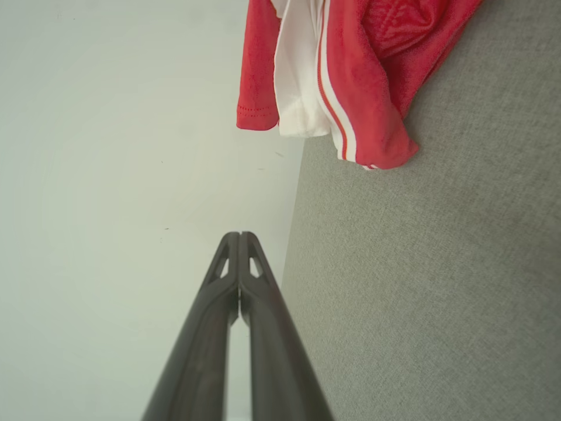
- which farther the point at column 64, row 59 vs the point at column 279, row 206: the point at column 279, row 206
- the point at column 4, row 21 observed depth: 39.6cm
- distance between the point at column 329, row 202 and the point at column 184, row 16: 39.5cm
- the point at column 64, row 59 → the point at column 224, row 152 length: 31.5cm
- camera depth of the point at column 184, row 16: 44.7cm
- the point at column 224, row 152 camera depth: 56.5cm
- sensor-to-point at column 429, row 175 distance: 17.6cm
